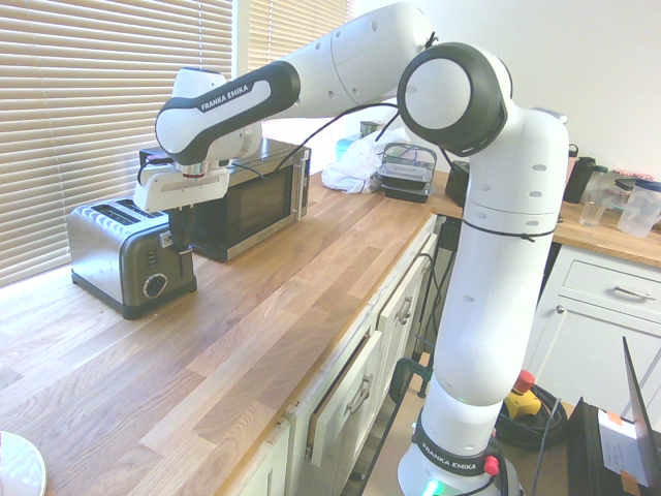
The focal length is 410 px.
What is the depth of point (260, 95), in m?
0.539
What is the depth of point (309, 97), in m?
0.538
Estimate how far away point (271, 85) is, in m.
0.529
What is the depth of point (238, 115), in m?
0.556
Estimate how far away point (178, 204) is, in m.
0.787
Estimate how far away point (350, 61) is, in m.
0.504
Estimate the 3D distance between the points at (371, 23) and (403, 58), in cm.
5.7
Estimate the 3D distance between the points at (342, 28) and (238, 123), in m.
0.183
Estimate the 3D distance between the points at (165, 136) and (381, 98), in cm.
31.8
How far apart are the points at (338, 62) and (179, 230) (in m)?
0.492
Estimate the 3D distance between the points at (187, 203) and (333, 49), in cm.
43.8
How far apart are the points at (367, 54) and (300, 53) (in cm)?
9.6
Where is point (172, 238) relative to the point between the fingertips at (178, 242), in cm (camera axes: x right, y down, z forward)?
-0.7, -0.8, -1.0
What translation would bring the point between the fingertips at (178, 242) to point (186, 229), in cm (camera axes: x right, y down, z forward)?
2.2, -2.5, -1.4
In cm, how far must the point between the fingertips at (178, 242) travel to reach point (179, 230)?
3.9
